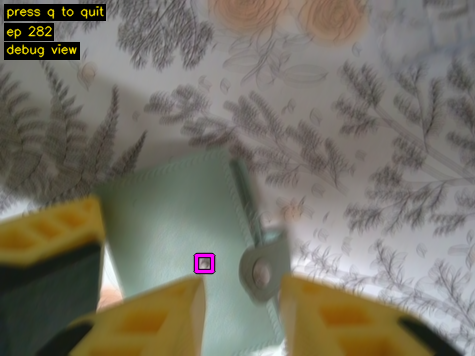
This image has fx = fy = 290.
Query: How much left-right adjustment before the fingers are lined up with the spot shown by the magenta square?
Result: Left 1.8 cm.
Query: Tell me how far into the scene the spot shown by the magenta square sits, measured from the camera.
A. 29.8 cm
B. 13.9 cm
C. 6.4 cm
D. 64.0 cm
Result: B
